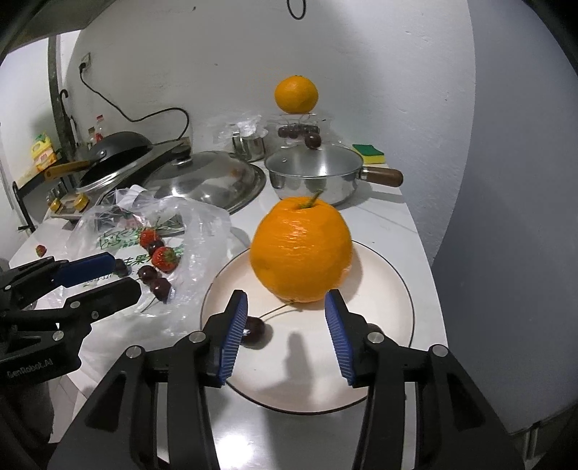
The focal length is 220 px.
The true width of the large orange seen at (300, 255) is 8.2 cm.
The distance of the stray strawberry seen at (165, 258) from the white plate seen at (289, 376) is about 20.3 cm.
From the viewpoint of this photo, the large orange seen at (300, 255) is 16.1 cm away.
